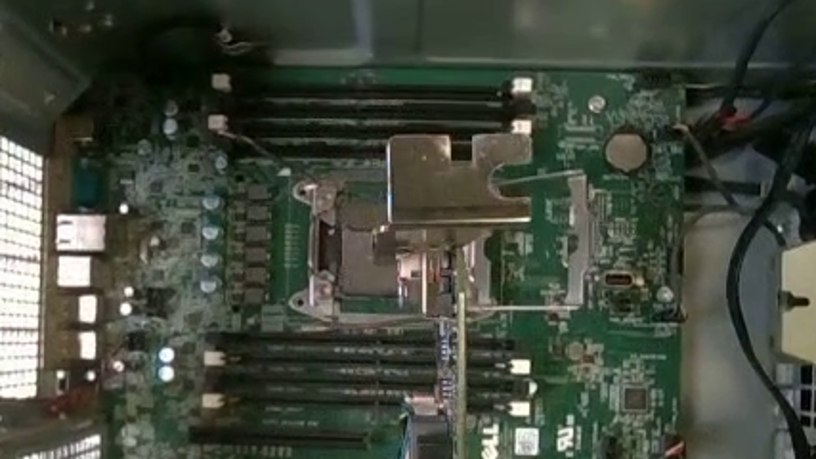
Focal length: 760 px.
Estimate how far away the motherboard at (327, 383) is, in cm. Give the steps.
True size: about 29.0 cm
Edge pixels: (102, 383), (679, 383)
Size in pixels = 679 - 102 = 577 px
Depth = focal length * true size / size in pixels = 760 * 29.0 / 577 = 38.2 cm
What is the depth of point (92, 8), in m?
0.310
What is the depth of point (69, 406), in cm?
36.3
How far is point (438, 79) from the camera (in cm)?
37.8
